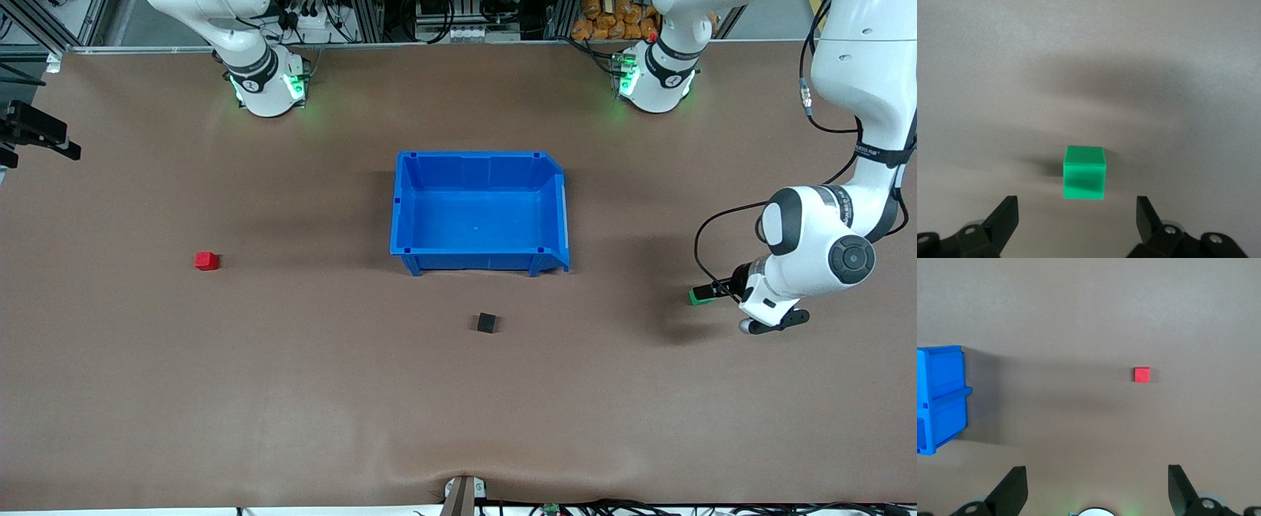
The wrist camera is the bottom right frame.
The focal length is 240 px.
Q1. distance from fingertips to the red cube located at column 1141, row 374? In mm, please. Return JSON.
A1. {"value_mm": 447}

